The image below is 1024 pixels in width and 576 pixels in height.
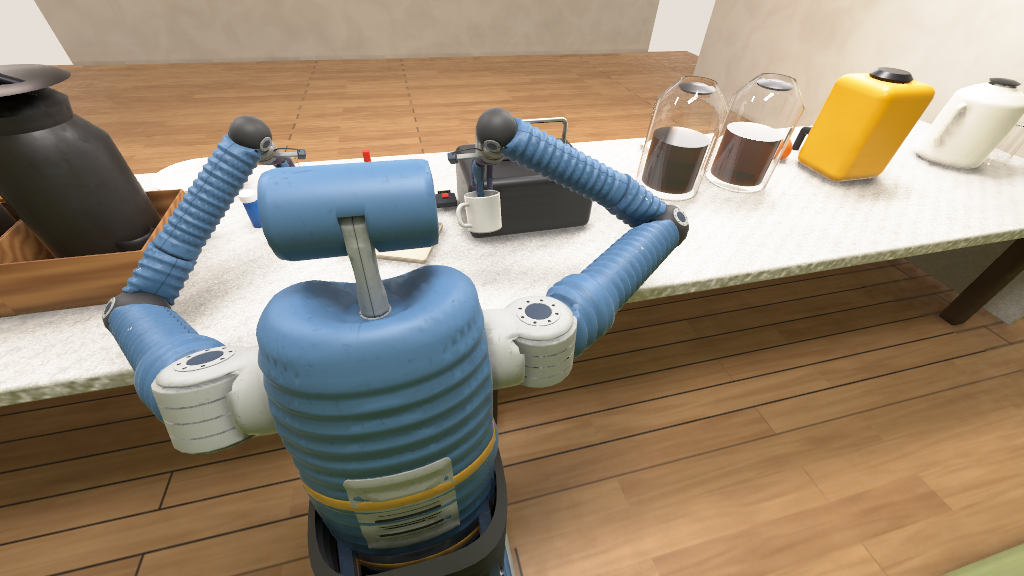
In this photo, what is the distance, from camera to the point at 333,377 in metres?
0.47

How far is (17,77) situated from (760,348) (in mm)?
2799

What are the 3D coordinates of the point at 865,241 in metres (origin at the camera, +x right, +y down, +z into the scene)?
(1.287, -0.169, 1.488)

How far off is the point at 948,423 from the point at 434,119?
14.707 feet

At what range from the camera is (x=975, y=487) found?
1.62 meters

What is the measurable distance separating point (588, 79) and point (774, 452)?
5423 mm

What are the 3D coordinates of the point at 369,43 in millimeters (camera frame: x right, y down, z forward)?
(-2101, -3605, 6027)

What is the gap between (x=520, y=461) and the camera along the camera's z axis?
1629mm

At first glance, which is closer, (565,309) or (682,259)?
(565,309)

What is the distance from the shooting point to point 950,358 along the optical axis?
2114 millimetres

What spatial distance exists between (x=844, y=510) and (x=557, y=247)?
4.821 feet

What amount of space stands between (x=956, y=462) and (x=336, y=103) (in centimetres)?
560.3

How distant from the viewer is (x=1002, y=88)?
71.52 inches

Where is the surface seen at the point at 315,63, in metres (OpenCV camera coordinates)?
(-2.817, -3.218, 5.858)

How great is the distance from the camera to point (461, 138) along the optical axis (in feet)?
13.21

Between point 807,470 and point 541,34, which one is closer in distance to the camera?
point 807,470

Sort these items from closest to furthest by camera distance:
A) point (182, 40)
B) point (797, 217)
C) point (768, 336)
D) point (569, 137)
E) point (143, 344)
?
point (143, 344)
point (797, 217)
point (768, 336)
point (569, 137)
point (182, 40)

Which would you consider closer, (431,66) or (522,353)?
(522,353)

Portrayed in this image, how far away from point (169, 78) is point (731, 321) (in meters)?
6.80

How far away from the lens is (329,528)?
66.8cm

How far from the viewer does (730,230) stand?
151.1 centimetres

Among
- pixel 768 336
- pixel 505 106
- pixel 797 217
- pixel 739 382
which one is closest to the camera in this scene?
pixel 797 217

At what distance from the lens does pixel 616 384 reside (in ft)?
6.30
